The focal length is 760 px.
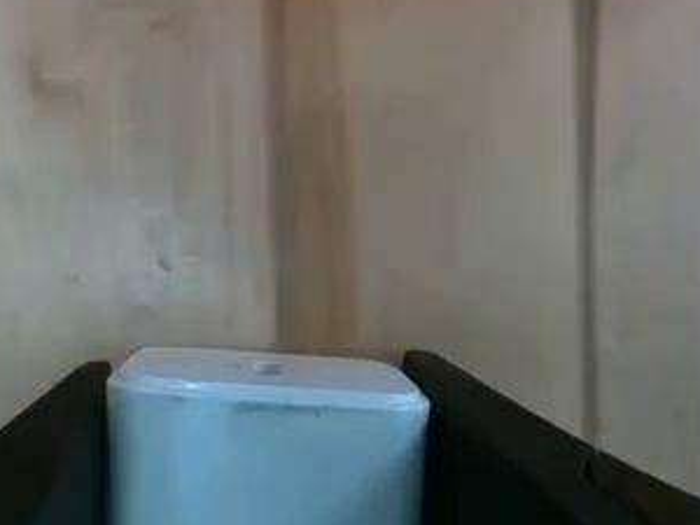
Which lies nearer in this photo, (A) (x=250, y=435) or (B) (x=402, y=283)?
(A) (x=250, y=435)

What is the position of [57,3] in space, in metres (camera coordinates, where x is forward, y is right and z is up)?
(0.108, -0.043, 0.039)

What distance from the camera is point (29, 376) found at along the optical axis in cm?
11.5

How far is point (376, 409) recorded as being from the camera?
0.089m

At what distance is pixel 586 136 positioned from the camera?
0.118 m

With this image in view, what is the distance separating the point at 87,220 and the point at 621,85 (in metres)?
0.080

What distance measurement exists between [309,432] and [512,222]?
0.160 feet

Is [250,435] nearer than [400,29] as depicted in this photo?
Yes

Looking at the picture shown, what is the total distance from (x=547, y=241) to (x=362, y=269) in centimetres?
2.7

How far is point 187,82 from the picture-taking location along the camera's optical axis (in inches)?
4.36

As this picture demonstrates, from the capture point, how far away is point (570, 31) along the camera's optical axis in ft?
0.376

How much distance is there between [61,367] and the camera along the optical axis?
0.379 ft

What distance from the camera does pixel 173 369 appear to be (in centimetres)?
9.0

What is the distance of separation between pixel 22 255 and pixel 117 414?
0.042 m

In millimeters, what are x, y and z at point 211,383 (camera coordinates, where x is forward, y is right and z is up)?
(86, -16, -14)

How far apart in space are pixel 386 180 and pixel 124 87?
41 mm

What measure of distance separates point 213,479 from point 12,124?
0.207ft

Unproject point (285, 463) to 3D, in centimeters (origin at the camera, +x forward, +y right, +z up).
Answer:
(8.7, -0.7, -2.3)

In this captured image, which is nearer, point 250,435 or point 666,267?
point 250,435

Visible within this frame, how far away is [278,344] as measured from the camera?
117 mm

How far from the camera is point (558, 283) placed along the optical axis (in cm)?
12.0
